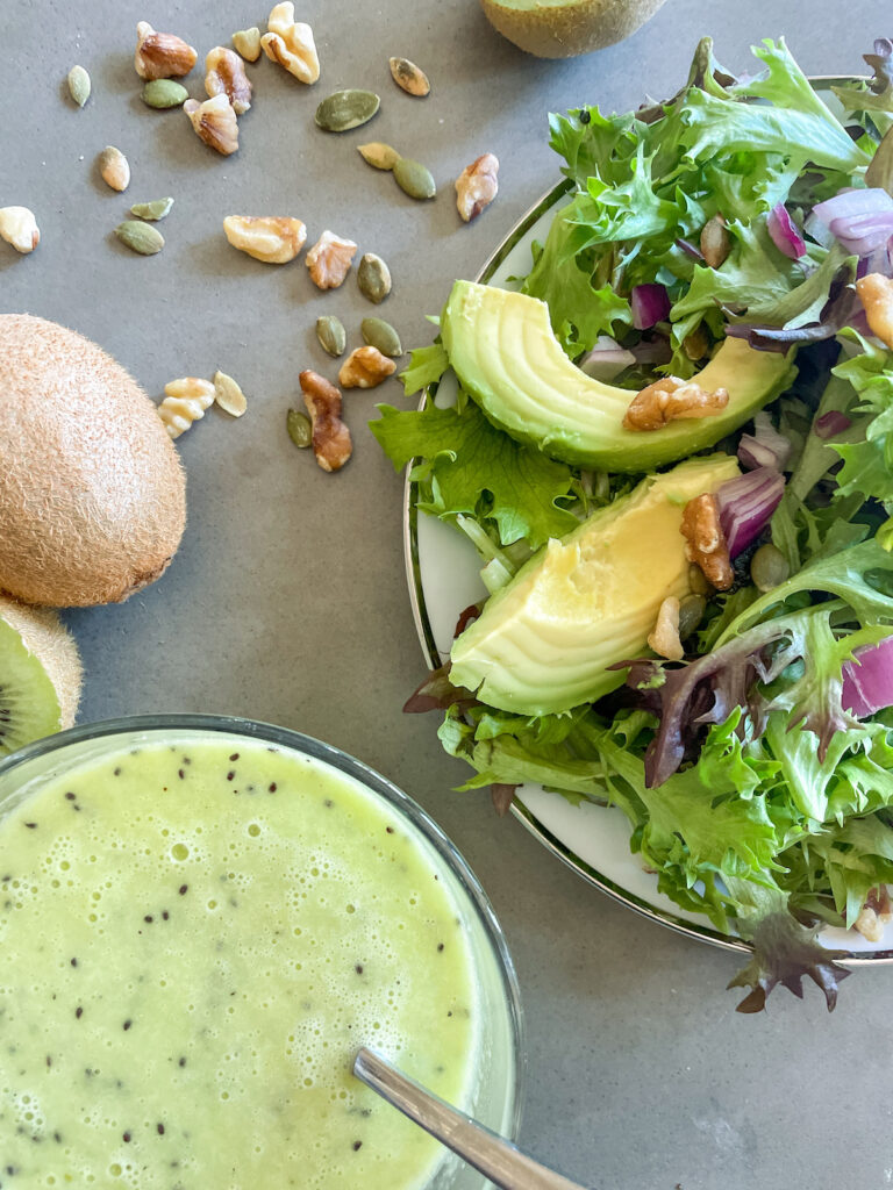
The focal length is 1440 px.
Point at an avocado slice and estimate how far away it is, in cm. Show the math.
Position in the image: (579, 402)
Opposite edges: (448, 352), (743, 422)
Apparent size = √((743 - 448)² + (422 - 352)²) = 303 px
True size ≈ 7.1 cm
Depth = focal length · true size / apparent size = 1440 · 7.1 / 303 = 33.7 cm
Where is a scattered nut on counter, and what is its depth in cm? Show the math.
Position in the image: (327, 422)
Opposite edges: (308, 368), (338, 470)
Apparent size = √((338 - 308)² + (470 - 368)²) = 106 px
True size ≈ 2.7 cm
Depth = focal length · true size / apparent size = 1440 · 2.7 / 106 = 36.7 cm
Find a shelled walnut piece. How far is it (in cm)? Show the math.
Position in the image: (672, 403)
Opposite edges: (624, 414), (728, 393)
Apparent size = √((728 - 624)² + (414 - 393)²) = 106 px
True size ≈ 2.4 cm
Depth = focal length · true size / apparent size = 1440 · 2.4 / 106 = 32.6 cm
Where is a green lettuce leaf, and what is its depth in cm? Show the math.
Position in the image: (479, 470)
Opposite edges: (379, 410), (577, 523)
Apparent size = √((577 - 379)² + (523 - 410)²) = 228 px
True size ≈ 5.5 cm
Depth = focal length · true size / apparent size = 1440 · 5.5 / 228 = 34.7 cm
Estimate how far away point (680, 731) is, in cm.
32.6
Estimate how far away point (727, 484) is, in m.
0.331
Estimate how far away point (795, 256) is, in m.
0.328
